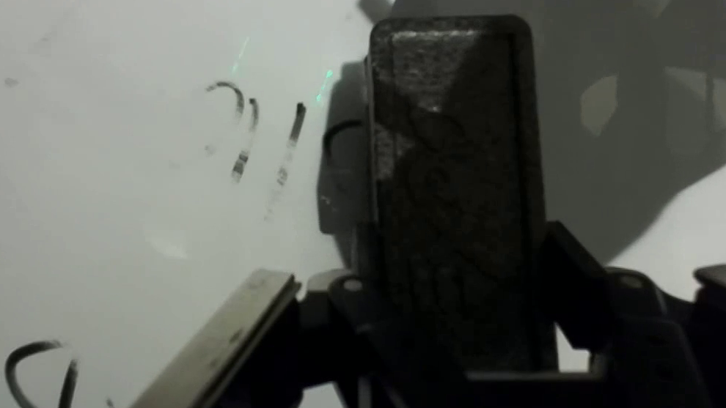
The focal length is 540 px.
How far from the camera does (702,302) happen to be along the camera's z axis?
0.12 m

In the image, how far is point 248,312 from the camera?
0.11 meters

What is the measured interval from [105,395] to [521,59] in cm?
17.4

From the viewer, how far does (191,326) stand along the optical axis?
0.19m

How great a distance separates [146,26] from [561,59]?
0.538 feet

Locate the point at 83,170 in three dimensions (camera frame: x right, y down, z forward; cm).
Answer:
(-10.1, -1.2, 19.6)

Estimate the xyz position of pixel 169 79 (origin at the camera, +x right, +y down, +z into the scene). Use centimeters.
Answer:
(-7.4, -4.7, 20.5)

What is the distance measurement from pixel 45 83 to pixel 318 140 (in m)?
0.10

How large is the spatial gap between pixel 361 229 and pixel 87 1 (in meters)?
0.15

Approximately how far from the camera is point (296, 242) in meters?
0.20

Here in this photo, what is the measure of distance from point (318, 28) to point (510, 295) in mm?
128

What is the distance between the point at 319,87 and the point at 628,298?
0.13 metres

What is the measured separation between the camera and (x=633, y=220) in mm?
207

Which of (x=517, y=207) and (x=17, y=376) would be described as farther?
(x=17, y=376)

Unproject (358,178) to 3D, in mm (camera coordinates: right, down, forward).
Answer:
(-2, -10, 202)

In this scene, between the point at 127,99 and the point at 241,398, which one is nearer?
the point at 241,398

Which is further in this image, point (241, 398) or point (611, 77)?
point (611, 77)

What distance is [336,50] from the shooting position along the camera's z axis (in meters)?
0.21

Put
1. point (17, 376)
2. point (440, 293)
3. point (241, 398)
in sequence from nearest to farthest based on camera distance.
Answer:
point (241, 398) < point (440, 293) < point (17, 376)

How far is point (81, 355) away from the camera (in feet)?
0.61

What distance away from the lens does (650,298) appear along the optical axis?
0.12 metres

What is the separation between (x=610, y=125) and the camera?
0.696 ft

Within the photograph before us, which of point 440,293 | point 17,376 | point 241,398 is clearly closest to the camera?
point 241,398
